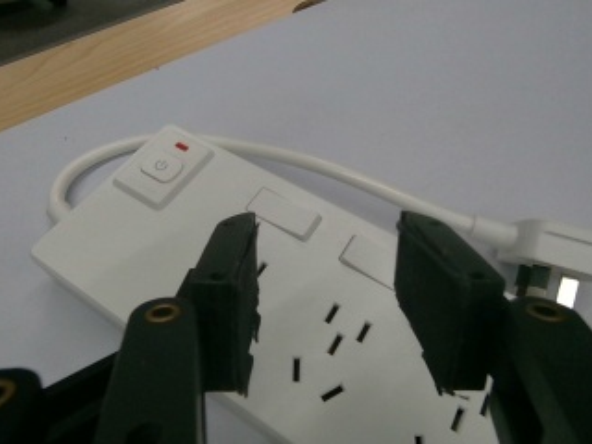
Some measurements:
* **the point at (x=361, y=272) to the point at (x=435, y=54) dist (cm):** 18.5
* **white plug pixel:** (x=568, y=252)
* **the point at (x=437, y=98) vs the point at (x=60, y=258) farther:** point at (x=437, y=98)
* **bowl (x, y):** Can't see any bowl
